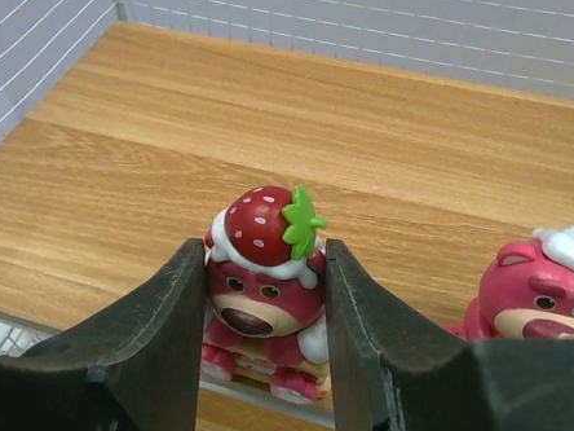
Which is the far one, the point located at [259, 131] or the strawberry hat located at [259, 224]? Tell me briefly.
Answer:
That would be the point located at [259, 131].
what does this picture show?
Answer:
a black two-fingered gripper holding a shiny bear figurine at a wooden shelf, with a second bear off to the right.
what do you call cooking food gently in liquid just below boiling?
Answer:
simmering
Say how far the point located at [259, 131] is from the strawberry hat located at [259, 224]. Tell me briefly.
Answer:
I get 5.0 inches.
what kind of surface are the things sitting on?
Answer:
a light brown wooden shelf
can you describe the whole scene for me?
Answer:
a dark gripper is closed around a pinkish-red bear figurine with a strawberry on its head, over a wooden shelf. another similar bear is partly visible at the right edge. there's a pale wire mesh or grid behind the shelf.
